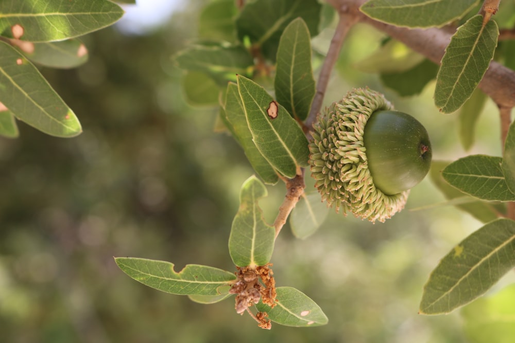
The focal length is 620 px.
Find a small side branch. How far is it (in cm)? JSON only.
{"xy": [330, 61], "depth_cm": 18.4}
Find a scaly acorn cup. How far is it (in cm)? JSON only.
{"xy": [367, 155], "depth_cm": 16.2}
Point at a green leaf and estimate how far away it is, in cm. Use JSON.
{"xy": [176, 280], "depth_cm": 15.1}
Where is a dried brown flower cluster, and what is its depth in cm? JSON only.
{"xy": [255, 291], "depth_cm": 15.1}
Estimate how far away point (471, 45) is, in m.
0.15
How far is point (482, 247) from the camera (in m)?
0.15
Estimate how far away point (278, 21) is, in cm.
21.0
